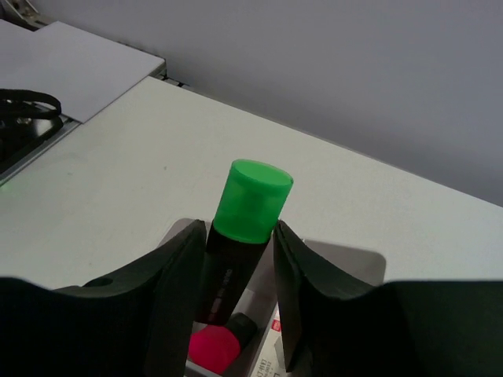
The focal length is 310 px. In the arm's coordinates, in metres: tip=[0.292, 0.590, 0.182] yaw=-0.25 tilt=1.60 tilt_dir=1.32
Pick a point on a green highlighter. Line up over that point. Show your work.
Green highlighter: at (250, 200)
Where the gripper would land: (238, 227)
Offset right in the picture: about 0.001 m
Offset up in the picture: about -0.008 m (measured parallel to the ground, though from here the point appears above the landing spot)
Picture right, in the arm's axes = (cos(yaw), sin(yaw)) = (cos(-0.25), sin(-0.25)) = (0.969, -0.247)
Picture up, in the arm's axes = (-sin(yaw), cos(yaw)) = (0.247, 0.969)
Move = offset right * picture right + offset up * picture up = 0.001 * (0.969, -0.247) + (-0.008) * (0.247, 0.969) = (-0.001, -0.008) m
New position = tip + move = (0.292, 0.590) + (-0.001, -0.008) = (0.291, 0.582) m
Distance to move = sqrt((-0.001)^2 + (-0.008)^2) = 0.008 m
Already lined up (within 0.02 m)? 0.008 < 0.02, so yes
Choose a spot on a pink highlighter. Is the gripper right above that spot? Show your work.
Pink highlighter: at (212, 348)
Where the gripper would land: (238, 227)
Offset right in the picture: about -0.005 m
Offset up in the picture: about -0.041 m
Picture right, in the arm's axes = (cos(yaw), sin(yaw)) = (cos(-0.25), sin(-0.25)) = (0.969, -0.247)
Picture up, in the arm's axes = (-sin(yaw), cos(yaw)) = (0.247, 0.969)
Move = offset right * picture right + offset up * picture up = -0.005 * (0.969, -0.247) + (-0.041) * (0.247, 0.969) = (-0.015, -0.038) m
New position = tip + move = (0.292, 0.590) + (-0.015, -0.038) = (0.277, 0.552) m
Distance to move = sqrt((-0.015)^2 + (-0.038)^2) = 0.041 m
Lined up (within 0.02 m)? 0.041 >= 0.02, so no
